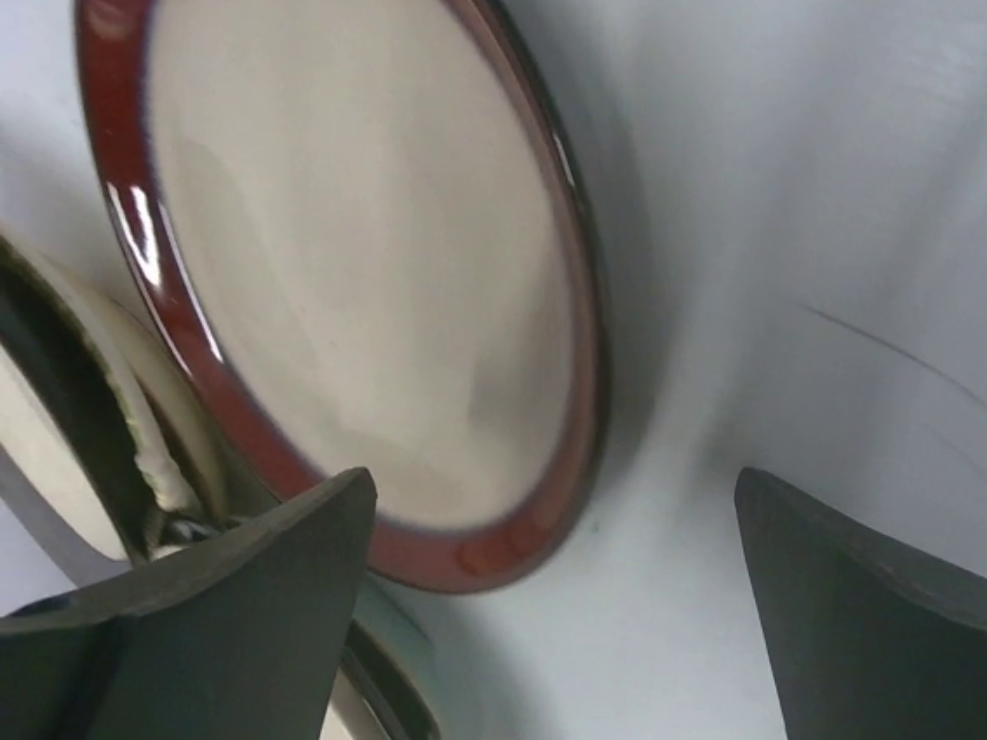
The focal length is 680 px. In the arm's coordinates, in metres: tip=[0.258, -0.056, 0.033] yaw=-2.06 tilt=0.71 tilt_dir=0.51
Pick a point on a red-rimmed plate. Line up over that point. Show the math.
Red-rimmed plate: pixel (347, 256)
Spot straight below the gripper: (590, 454)
Gap right in the picture ≈ -0.081 m
Gap up in the picture ≈ 0.033 m
Picture right, in the arm's axes = (cos(yaw), sin(yaw)) = (cos(-2.06), sin(-2.06)) = (-0.470, -0.883)
Picture up, in the arm's axes = (-sin(yaw), cos(yaw)) = (0.883, -0.470)
Move = gap right × picture right + gap up × picture up = -0.081 × (-0.470, -0.883) + 0.033 × (0.883, -0.470) = (0.067, 0.056) m
Target = tip + move = (0.258, -0.056) + (0.067, 0.056) = (0.325, 0.000) m
Distance to move = √(0.067² + 0.056²) = 0.087 m
Already lined up (within 0.02 m)? 0.087 ≥ 0.02, so no
